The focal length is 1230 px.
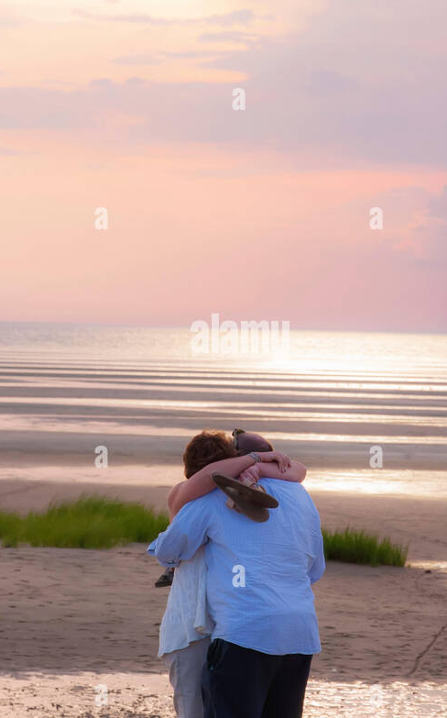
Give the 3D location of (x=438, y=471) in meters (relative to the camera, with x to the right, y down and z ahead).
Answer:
(5.06, 2.66, 28.87)

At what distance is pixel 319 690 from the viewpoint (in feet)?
31.1

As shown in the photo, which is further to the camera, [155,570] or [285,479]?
[155,570]

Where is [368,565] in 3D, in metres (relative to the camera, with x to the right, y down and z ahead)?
(1.80, 2.56, 15.21)

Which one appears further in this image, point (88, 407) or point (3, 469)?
point (88, 407)

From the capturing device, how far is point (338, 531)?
58.6 ft

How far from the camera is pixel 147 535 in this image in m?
16.2

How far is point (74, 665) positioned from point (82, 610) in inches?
77.6

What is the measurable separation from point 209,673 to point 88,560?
366 inches

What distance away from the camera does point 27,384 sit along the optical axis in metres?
65.7

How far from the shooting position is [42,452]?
31.1 m

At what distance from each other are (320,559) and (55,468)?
72.9ft

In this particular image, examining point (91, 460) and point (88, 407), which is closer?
point (91, 460)

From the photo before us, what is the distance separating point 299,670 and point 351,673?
4624 millimetres

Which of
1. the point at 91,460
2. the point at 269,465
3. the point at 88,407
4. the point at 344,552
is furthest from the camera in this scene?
the point at 88,407

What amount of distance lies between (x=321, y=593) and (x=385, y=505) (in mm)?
8897

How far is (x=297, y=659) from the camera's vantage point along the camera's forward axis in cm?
558

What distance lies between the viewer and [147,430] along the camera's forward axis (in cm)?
3875

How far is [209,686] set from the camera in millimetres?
5483

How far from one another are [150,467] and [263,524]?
23.1 metres

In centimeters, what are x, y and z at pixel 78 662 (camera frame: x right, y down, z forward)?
(-122, 254, 1027)

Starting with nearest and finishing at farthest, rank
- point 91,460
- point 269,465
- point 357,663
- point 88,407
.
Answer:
point 269,465
point 357,663
point 91,460
point 88,407

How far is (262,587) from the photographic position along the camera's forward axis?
18.1 feet
